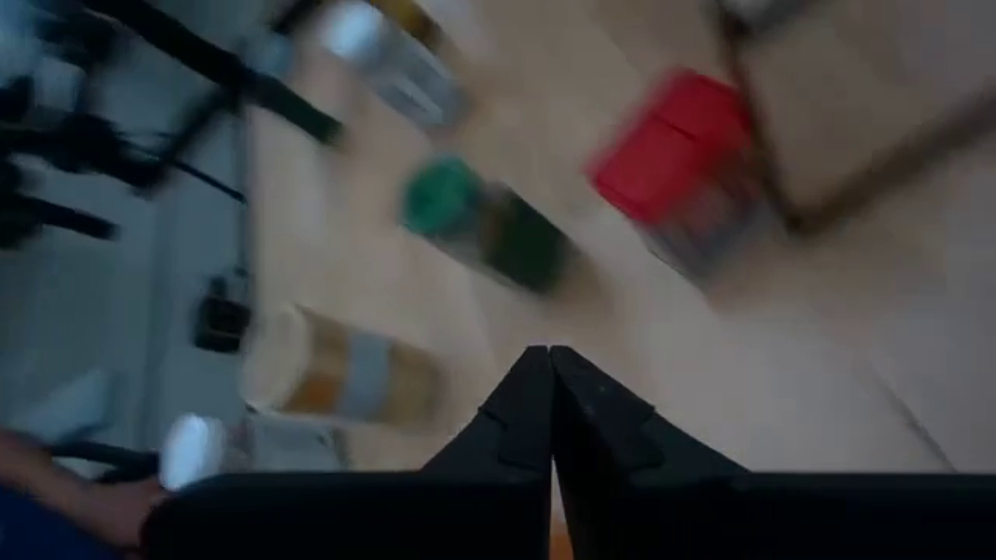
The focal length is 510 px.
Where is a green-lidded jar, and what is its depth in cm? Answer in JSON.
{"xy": [464, 212], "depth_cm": 24.0}
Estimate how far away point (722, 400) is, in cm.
24.1
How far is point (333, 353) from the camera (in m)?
0.273
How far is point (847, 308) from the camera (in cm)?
22.4
